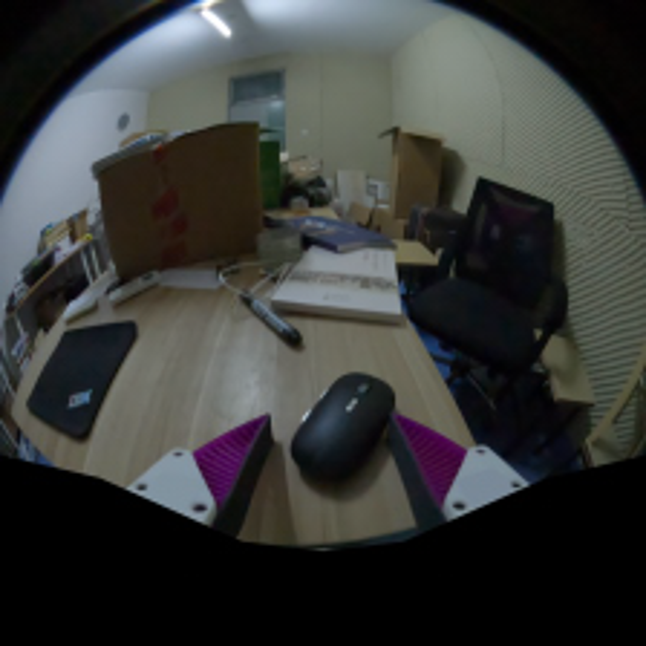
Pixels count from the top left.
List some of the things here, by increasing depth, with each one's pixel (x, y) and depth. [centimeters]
- black computer mouse: [341, 431], 15.5 cm
- black pen: [269, 315], 31.0 cm
- white book: [364, 281], 38.3 cm
- brown cardboard box: [194, 197], 43.4 cm
- clear plastic container: [275, 246], 46.4 cm
- blue book: [338, 237], 52.6 cm
- green box: [269, 151], 81.5 cm
- black office chair: [497, 301], 89.3 cm
- brown cardboard box: [416, 154], 153.9 cm
- brown cardboard box: [382, 220], 220.6 cm

